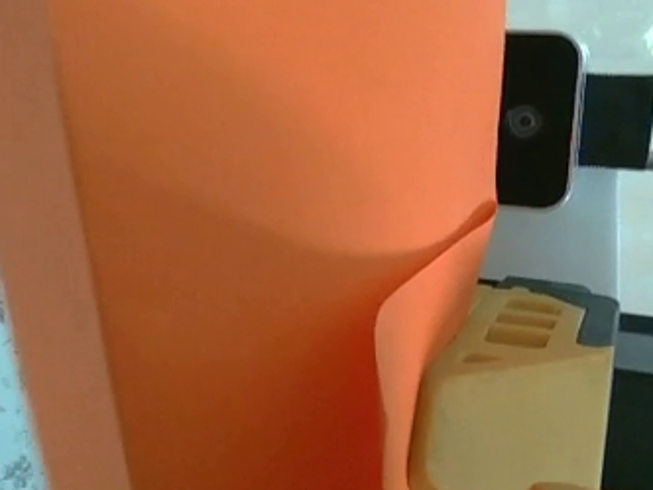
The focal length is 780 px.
**Question:** What's the camera depth reading for the spot at (596, 311)?
a. 0.149 metres
b. 0.077 metres
c. 0.286 metres
**Answer:** a

**Question:** What's the camera depth reading for the spot at (549, 317)?
a. 0.141 metres
b. 0.078 metres
**Answer:** a

**Question:** What's the camera depth reading for the spot at (482, 357)?
a. 0.185 metres
b. 0.118 metres
**Answer:** b

**Question:** What's the camera depth reading for the spot at (565, 258)?
a. 0.677 metres
b. 0.355 metres
c. 0.098 metres
d. 0.187 metres
**Answer:** d

**Question:** What's the camera depth reading for the spot at (473, 483)?
a. 0.072 metres
b. 0.033 metres
c. 0.048 metres
d. 0.107 metres
**Answer:** d

**Question:** What's the camera depth reading for the spot at (197, 32)?
a. 0.068 metres
b. 0.097 metres
**Answer:** a

